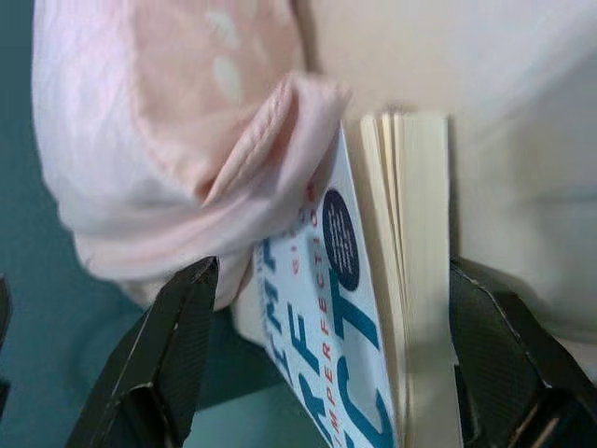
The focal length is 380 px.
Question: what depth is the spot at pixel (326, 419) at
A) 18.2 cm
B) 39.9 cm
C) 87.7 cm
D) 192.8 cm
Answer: A) 18.2 cm

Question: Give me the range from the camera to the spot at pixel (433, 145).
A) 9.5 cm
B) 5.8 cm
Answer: A) 9.5 cm

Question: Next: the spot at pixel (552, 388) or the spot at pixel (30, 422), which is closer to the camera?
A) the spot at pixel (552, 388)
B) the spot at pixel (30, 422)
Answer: A) the spot at pixel (552, 388)

